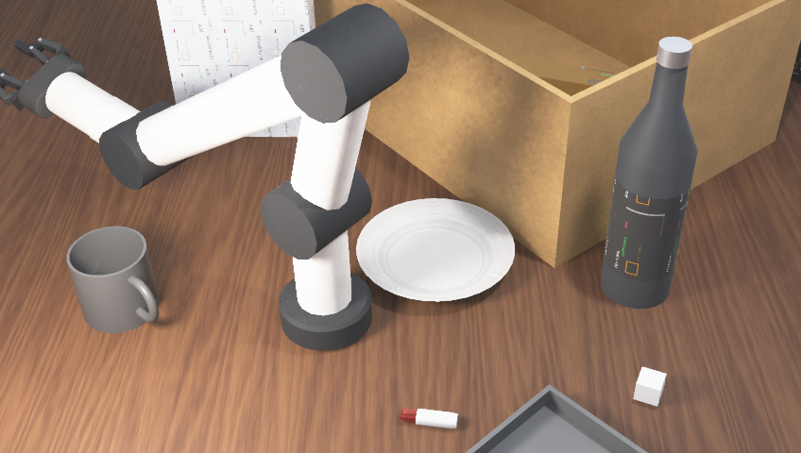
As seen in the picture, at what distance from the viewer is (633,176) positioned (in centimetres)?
101.2

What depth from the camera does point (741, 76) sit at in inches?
47.59

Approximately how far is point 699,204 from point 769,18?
0.231 meters

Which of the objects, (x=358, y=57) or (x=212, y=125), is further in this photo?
(x=212, y=125)

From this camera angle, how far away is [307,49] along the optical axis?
828 millimetres

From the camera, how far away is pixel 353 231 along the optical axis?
1222mm

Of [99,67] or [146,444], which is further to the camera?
[99,67]

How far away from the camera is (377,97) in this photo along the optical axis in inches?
52.32

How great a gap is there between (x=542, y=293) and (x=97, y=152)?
2.052 ft

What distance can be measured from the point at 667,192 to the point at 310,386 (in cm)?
40.3

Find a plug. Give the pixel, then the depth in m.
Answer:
(430, 417), 0.984 m

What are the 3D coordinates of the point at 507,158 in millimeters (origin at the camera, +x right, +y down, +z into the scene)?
(120, -77, 1150)

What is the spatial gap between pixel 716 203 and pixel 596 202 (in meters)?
0.193

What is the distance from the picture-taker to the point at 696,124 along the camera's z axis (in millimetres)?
1200

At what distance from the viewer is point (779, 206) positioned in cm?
124.2

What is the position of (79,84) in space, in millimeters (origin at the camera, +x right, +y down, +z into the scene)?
(-378, -167, 1211)

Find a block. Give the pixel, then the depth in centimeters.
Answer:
[649,386], 99.3 centimeters

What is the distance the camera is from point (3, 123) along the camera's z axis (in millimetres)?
1420

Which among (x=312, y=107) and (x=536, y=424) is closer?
(x=312, y=107)
